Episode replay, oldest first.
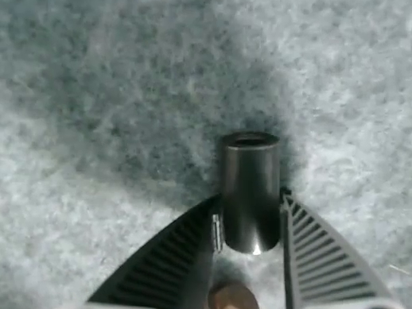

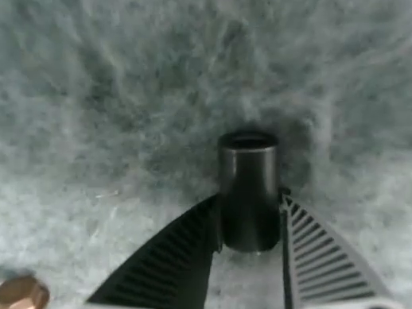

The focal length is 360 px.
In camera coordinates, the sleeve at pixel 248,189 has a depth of 105 millimeters.
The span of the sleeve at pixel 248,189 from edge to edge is 18 millimeters.
